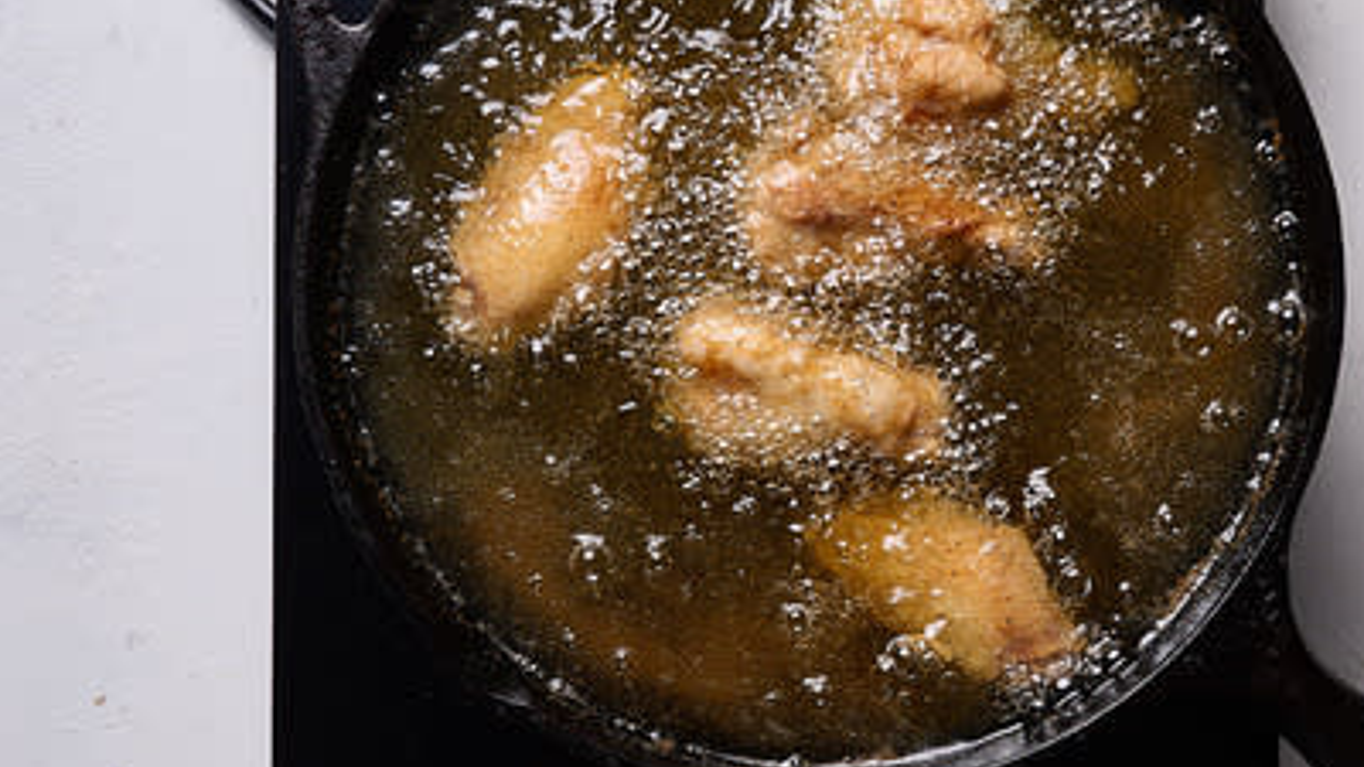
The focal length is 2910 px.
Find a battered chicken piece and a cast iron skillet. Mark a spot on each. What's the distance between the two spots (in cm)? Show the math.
Battered chicken piece: at (867, 209), depth ≈ 73.2 cm
Cast iron skillet: at (1236, 557), depth ≈ 71.6 cm
Difference in the image plane ≈ 12.5 cm
Depth difference = 73.2 − 71.6 = 1.6 cm
Total distance = √(difference in the image plane² + depth difference²) = √(12.5² + 1.6²) = 12.6 cm
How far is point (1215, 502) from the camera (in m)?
0.728
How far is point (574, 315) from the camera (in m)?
0.733
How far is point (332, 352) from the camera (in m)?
0.724
